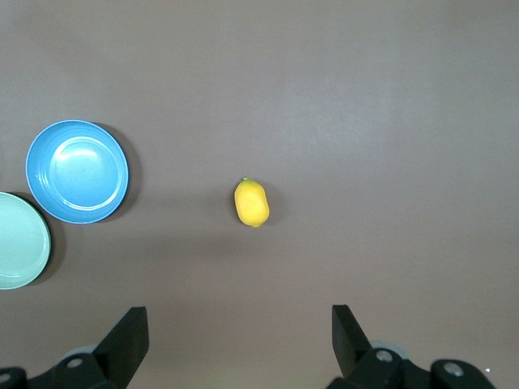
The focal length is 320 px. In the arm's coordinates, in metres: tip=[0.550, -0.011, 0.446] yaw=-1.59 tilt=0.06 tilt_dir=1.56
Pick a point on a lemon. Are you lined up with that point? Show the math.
Lemon: pixel (253, 210)
Where the gripper would land: (265, 203)
Error right in the image: about -0.021 m
Error up in the image: about -0.011 m
Image right, in the arm's axes = (cos(yaw), sin(yaw)) = (cos(-1.59), sin(-1.59)) = (-0.019, -1.000)
Image up, in the arm's axes = (-sin(yaw), cos(yaw)) = (1.000, -0.019)
Move = error right * image right + error up * image up = -0.021 * (-0.019, -1.000) + (-0.011) * (1.000, -0.019) = (-0.011, 0.021) m
New position = tip + move = (0.550, -0.011) + (-0.011, 0.021) = (0.539, 0.010) m
Length of the move = sqrt((-0.011)^2 + 0.021^2) = 0.024 m
Lined up (within 0.02 m)? 0.024 >= 0.02, so no
